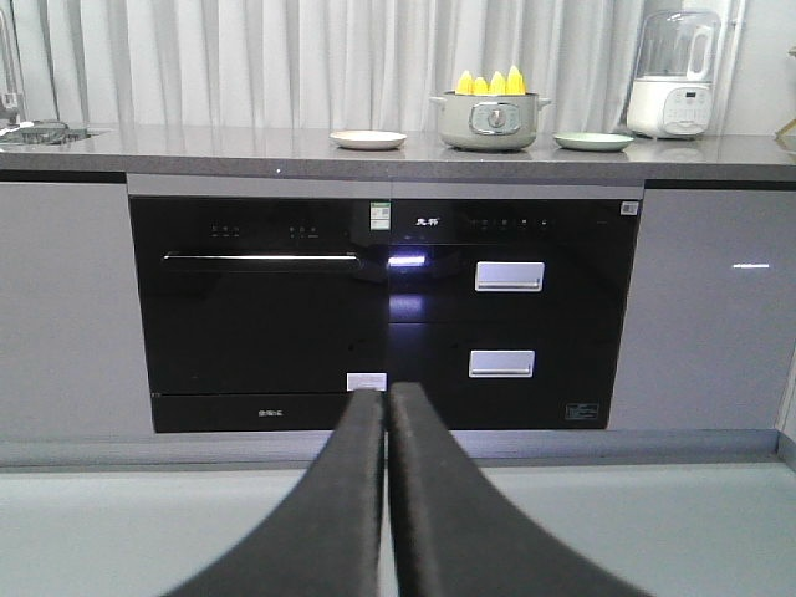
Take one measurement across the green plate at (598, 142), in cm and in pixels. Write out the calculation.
Physical size ≈ 17.8 cm
Endpoints: (556, 140), (631, 144)
Apparent size = √((631 - 556)² + (144 - 140)²) = 75 px
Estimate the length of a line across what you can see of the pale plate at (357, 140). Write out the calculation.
Physical size ≈ 17.5 cm
Endpoints: (331, 139), (403, 142)
Apparent size = √((403 - 331)² + (142 - 139)²) = 72 px
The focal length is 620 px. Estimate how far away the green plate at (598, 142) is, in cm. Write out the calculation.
Distance = focal length · physical size / apparent size = 620 · 17.8 / 75 = 147.1 cm
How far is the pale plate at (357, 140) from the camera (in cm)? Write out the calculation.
Distance = focal length · physical size / apparent size = 620 · 17.5 / 72 = 150.7 cm
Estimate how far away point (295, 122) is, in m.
1.92
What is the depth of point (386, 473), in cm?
11.0
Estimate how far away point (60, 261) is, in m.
1.39
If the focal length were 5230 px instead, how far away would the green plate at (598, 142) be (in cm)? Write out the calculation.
Distance = focal length · physical size / apparent size = 5230 · 17.8 / 75 = 1241.3 cm
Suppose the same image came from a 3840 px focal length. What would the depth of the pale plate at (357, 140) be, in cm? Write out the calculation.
Distance = focal length · physical size / apparent size = 3840 · 17.5 / 72 = 933.3 cm
